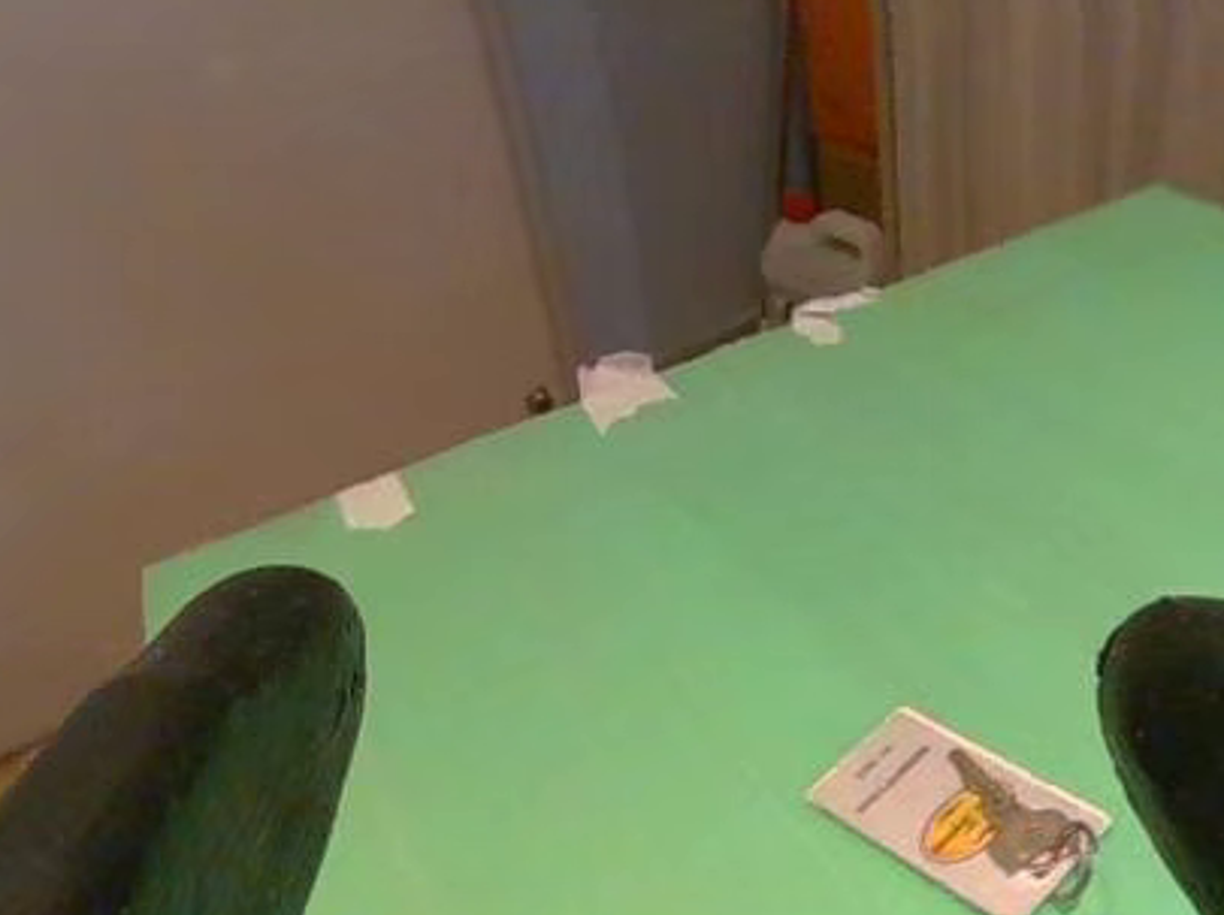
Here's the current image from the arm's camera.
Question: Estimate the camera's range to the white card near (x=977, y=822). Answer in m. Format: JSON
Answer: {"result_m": 0.368}

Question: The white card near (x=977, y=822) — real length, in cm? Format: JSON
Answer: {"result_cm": 7.7}

